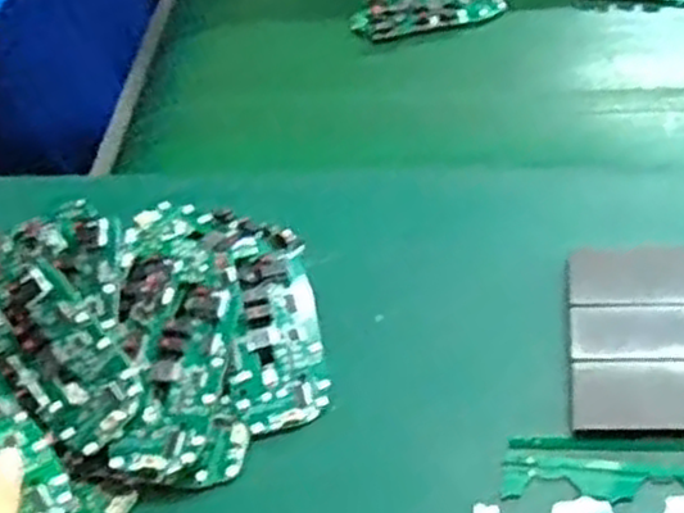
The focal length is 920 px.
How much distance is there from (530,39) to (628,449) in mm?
296

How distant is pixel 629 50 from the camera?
0.562 meters

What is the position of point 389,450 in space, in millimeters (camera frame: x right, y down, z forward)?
(22, 88, 417)

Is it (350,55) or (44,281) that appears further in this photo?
(350,55)

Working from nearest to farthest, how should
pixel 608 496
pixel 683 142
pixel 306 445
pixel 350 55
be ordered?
pixel 608 496 < pixel 306 445 < pixel 683 142 < pixel 350 55

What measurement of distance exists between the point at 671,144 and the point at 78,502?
0.361m

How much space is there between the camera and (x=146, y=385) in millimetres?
424

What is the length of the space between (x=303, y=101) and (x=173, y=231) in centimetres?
12.4

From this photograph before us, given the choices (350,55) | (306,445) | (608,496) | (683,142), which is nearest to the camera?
(608,496)

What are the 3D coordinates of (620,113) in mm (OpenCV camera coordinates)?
(166, -85, 531)

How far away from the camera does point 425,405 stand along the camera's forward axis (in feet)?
1.386

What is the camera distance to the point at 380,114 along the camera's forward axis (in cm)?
55.6

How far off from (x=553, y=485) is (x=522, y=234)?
162 millimetres

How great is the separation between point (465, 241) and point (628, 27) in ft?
0.626

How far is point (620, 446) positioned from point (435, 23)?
0.313 m

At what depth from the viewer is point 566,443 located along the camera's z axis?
0.397 m

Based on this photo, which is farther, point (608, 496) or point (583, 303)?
point (583, 303)

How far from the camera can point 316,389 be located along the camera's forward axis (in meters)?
0.435

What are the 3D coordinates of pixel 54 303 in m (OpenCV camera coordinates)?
(-0.128, 0.022, 0.444)

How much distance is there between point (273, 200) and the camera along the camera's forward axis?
52.3cm

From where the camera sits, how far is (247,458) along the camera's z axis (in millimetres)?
424

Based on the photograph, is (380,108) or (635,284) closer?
(635,284)

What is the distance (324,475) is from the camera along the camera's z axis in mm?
419
